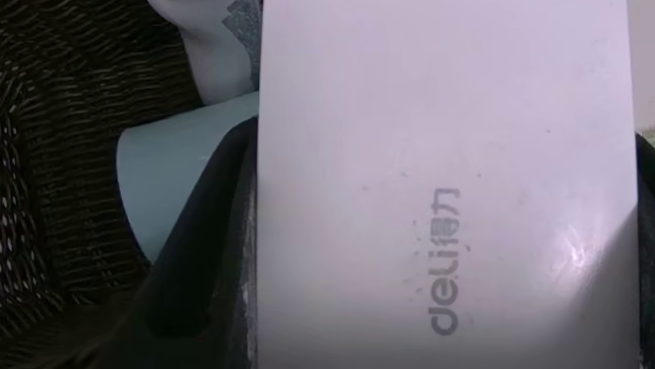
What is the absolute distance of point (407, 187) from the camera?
0.110m

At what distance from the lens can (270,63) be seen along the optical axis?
11.6 cm

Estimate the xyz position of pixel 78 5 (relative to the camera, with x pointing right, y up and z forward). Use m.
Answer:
(-0.123, 0.090, 0.329)

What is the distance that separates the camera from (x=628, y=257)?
0.104m

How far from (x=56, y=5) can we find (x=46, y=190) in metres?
0.098

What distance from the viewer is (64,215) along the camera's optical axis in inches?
13.91

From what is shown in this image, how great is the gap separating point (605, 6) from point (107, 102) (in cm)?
31.0

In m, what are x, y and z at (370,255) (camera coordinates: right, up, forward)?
(0.008, -0.012, 0.110)

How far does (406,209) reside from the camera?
0.110m

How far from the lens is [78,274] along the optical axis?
345 millimetres

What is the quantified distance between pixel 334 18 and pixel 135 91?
0.273m

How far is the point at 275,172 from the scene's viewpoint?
4.52 inches

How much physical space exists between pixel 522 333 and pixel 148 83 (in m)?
0.303

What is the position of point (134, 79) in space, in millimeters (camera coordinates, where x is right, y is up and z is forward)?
(-106, 59, 367)

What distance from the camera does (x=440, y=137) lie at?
4.33 inches

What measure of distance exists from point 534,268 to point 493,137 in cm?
2.3

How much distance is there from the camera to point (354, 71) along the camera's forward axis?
0.372ft
